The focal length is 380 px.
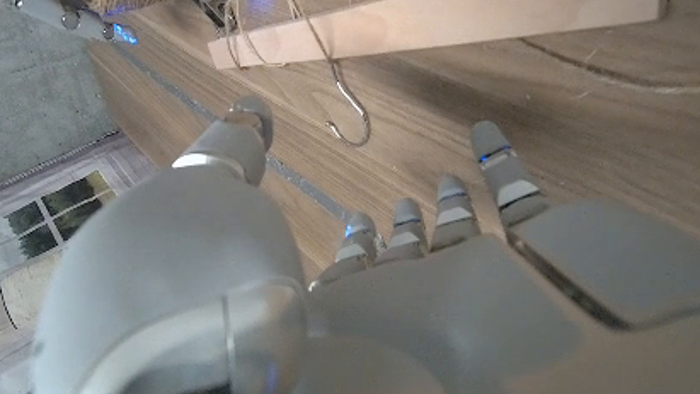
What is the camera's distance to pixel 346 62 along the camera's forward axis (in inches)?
10.77

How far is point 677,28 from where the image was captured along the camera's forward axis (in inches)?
6.16

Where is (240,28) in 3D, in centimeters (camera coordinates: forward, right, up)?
(32.8, -10.1, 14.2)

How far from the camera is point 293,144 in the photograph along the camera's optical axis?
1.209ft

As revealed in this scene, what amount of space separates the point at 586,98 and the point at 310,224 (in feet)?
0.927

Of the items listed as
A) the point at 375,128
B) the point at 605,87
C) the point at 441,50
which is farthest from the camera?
the point at 375,128

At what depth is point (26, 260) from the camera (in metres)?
0.609

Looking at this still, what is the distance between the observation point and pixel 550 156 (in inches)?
8.25

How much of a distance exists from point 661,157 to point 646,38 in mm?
47

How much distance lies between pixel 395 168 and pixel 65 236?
0.685 metres

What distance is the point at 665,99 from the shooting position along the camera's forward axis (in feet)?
0.555

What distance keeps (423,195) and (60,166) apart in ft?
2.936

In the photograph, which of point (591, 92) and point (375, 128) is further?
point (375, 128)

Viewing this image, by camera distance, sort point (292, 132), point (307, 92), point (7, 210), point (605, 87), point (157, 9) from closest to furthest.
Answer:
point (605, 87) < point (307, 92) < point (292, 132) < point (157, 9) < point (7, 210)

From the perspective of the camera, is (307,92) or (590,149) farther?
(307,92)

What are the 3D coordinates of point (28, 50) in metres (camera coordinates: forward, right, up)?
(0.728, -0.706, 0.295)

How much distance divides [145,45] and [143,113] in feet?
0.613

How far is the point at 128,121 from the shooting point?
80.7cm

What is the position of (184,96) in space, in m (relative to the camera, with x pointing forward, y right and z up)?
(0.513, -0.240, 0.134)

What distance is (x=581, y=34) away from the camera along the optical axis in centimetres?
17.6

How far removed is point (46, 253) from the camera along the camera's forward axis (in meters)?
0.622

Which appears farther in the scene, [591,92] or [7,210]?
[7,210]

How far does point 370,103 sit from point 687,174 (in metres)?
0.168
